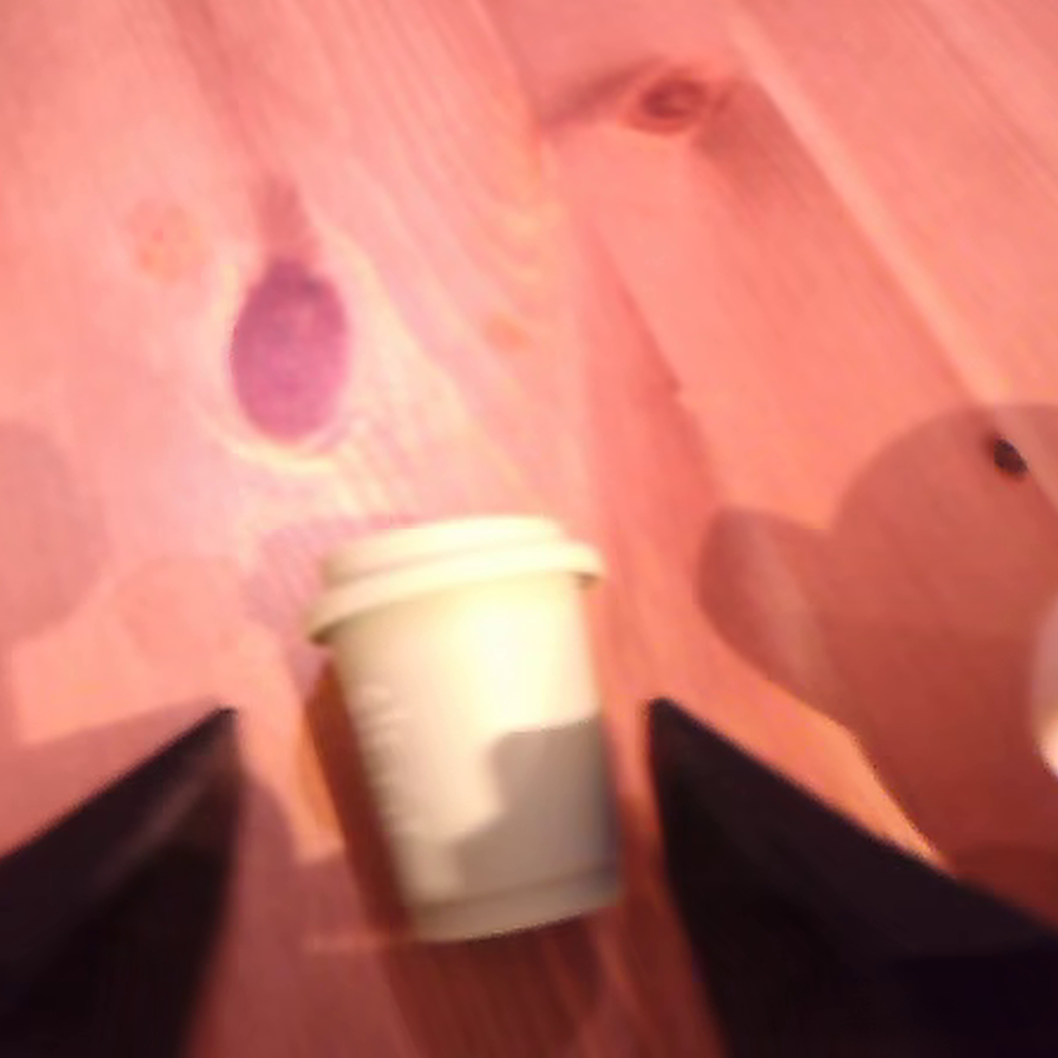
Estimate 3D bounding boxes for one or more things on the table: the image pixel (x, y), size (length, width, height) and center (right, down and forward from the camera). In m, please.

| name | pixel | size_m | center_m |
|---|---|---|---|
| white cup with lid | [461, 648] | [0.041, 0.031, 0.036] | [-0.008, 0.025, 0.123] |

